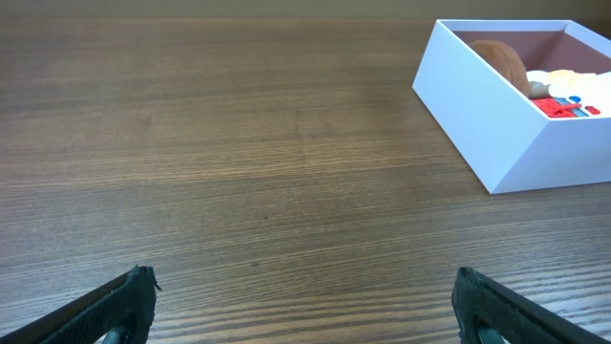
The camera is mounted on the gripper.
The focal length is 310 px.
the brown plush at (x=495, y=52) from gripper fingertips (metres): 0.347
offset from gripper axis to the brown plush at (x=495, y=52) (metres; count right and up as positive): 0.201, 0.044
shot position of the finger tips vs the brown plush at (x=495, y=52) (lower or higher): lower
